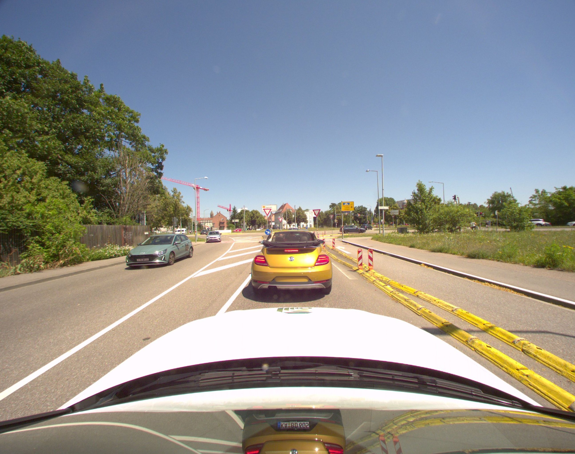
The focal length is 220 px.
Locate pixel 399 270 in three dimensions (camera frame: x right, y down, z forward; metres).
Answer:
(3.68, 1.50, 7.33)

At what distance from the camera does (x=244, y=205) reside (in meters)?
71.1

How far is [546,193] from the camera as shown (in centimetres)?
4558

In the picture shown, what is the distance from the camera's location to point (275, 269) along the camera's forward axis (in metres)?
4.32

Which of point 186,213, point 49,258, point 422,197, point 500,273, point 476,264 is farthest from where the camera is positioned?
point 186,213

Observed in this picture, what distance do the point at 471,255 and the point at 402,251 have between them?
311cm

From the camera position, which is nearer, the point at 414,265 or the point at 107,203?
the point at 414,265

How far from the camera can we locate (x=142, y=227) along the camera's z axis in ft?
57.8

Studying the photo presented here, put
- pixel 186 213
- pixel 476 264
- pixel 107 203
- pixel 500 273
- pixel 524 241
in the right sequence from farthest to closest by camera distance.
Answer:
pixel 186 213 → pixel 107 203 → pixel 524 241 → pixel 476 264 → pixel 500 273

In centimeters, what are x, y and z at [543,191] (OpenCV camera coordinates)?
(5433, -734, 4638)

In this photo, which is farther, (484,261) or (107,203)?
(107,203)

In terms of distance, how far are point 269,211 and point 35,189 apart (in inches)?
610

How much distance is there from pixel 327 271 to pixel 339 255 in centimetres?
724

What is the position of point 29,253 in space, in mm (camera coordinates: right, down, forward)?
(-11103, 1145, 9118)

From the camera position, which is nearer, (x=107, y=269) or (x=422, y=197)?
(x=107, y=269)

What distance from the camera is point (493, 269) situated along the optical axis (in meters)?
6.47

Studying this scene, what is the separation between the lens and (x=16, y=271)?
836 cm

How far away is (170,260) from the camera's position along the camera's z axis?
32.9 ft

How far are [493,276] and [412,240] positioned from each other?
9.90m

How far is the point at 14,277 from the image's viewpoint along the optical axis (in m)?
7.77

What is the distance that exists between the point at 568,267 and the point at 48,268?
18.6 metres

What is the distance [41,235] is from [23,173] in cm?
399

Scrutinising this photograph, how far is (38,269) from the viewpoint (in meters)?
9.15
